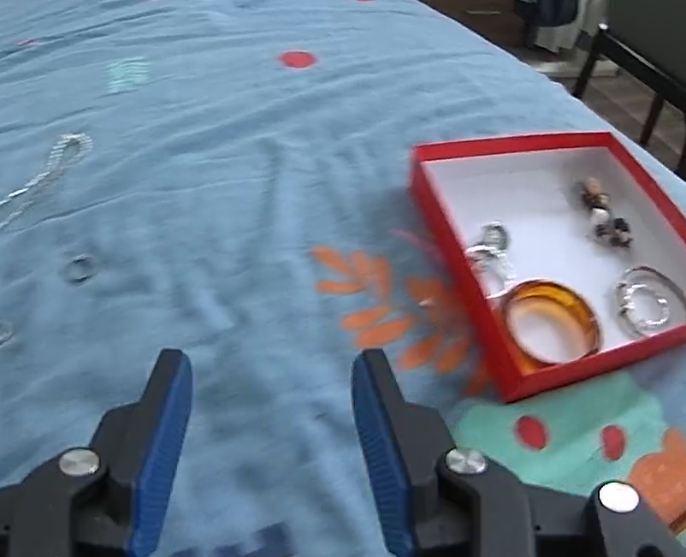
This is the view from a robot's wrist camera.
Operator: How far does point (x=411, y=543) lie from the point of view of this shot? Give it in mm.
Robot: Somewhere near 72 millimeters.
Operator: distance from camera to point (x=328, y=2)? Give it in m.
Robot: Point (x=328, y=2) sits about 0.750 meters away.
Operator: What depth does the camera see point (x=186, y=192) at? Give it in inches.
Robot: Around 15.2 inches.
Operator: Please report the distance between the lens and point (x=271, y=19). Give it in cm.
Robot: Point (x=271, y=19) sits about 67.9 centimeters away.
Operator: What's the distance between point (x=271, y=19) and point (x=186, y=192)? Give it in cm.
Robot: I get 42.2 centimeters.
